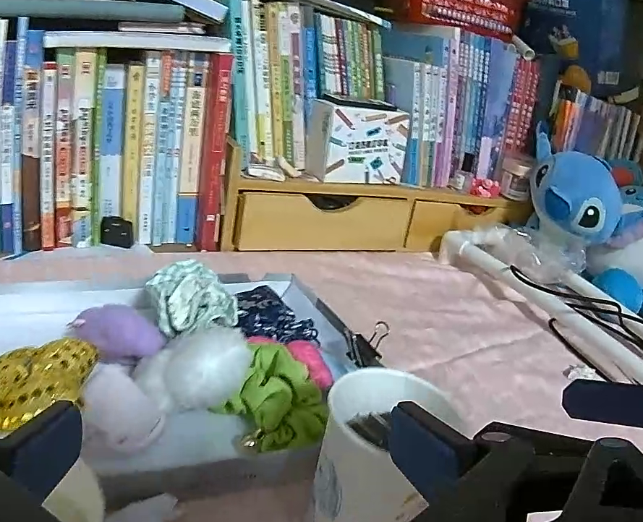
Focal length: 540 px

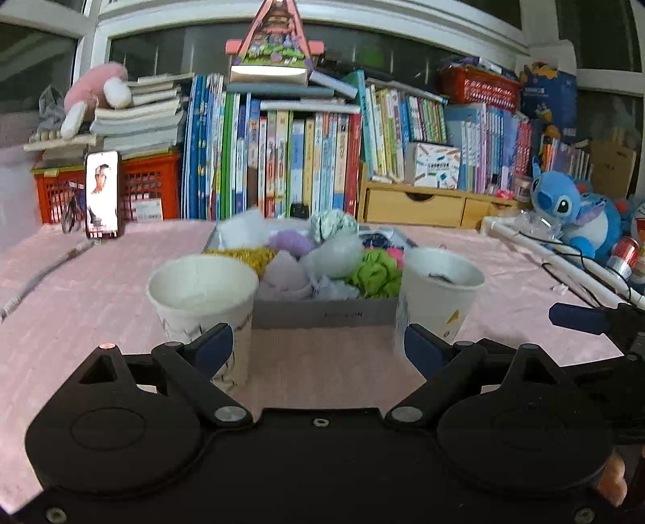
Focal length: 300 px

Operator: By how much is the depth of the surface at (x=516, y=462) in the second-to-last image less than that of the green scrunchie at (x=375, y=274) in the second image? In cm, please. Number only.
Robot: 23.1
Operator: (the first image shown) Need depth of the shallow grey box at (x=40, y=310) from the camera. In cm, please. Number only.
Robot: 40.8
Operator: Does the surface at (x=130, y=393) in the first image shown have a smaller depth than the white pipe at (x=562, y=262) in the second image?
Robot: Yes.
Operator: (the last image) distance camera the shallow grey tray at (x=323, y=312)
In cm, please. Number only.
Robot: 27.8
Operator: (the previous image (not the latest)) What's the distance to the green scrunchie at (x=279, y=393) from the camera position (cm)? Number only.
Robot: 33.1
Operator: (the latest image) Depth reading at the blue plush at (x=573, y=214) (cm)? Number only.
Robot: 50.0
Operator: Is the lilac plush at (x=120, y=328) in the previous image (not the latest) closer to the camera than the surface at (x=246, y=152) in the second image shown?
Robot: Yes.
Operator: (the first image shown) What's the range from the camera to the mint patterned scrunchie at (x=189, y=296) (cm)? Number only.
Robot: 36.1
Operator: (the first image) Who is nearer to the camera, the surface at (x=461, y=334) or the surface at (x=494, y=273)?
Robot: surface at (x=461, y=334)
